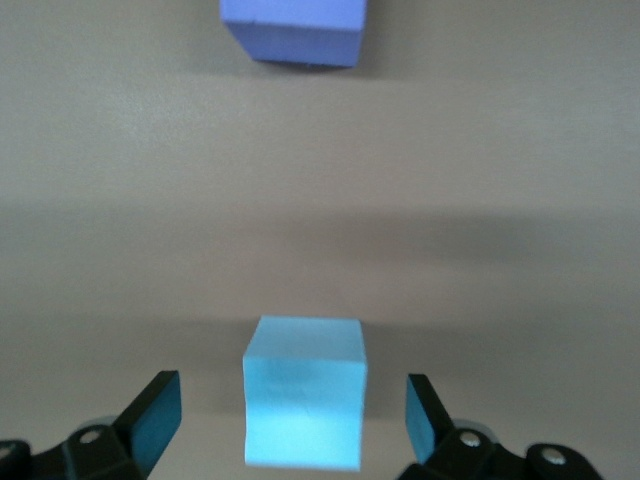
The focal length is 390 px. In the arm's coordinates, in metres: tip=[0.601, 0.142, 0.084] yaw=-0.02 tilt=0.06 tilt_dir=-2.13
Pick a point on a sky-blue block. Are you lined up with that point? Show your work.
Sky-blue block: pixel (303, 364)
Where the gripper would land: (303, 343)
Gap right in the picture ~ 0.000 m
Gap up in the picture ~ -0.007 m
Picture right, in the arm's axes = (cos(yaw), sin(yaw)) = (cos(-0.02), sin(-0.02)) = (1.000, -0.020)
Picture up, in the arm's axes = (-sin(yaw), cos(yaw)) = (0.020, 1.000)
Move = gap right * picture right + gap up * picture up = 0.000 * (1.000, -0.020) + (-0.007) * (0.020, 1.000) = (0.000, -0.007) m
New position = tip + move = (0.601, 0.142) + (0.000, -0.007) = (0.601, 0.135) m
Distance to move = sqrt(0.000**2 + (-0.007)**2) = 0.007 m
Lined up (within 0.02 m)? 0.007 < 0.02, so yes
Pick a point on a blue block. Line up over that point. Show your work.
Blue block: pixel (318, 32)
Where the gripper would land: (303, 343)
Gap right in the picture ~ 0.009 m
Gap up in the picture ~ 0.146 m
Picture right, in the arm's axes = (cos(yaw), sin(yaw)) = (cos(-0.02), sin(-0.02)) = (1.000, -0.020)
Picture up, in the arm's axes = (-sin(yaw), cos(yaw)) = (0.020, 1.000)
Move = gap right * picture right + gap up * picture up = 0.009 * (1.000, -0.020) + 0.146 * (0.020, 1.000) = (0.012, 0.146) m
New position = tip + move = (0.601, 0.142) + (0.012, 0.146) = (0.613, 0.288) m
Distance to move = sqrt(0.012**2 + 0.146**2) = 0.146 m
Lined up already (within 0.02 m)? 0.146 >= 0.02, so no
